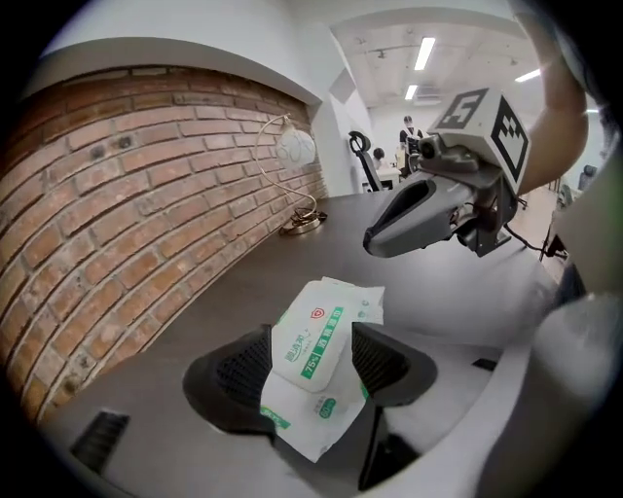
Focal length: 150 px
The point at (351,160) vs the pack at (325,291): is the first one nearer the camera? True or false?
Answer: False.
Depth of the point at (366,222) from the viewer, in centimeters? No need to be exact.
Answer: I'd estimate 46 centimeters.
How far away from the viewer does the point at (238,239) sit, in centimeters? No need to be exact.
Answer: It's about 47 centimeters away.
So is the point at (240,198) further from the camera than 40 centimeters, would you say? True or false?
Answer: True.
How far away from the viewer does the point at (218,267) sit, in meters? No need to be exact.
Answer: I'd say 0.40 meters.
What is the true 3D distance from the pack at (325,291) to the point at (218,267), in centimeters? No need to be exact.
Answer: I'd say 37 centimeters.
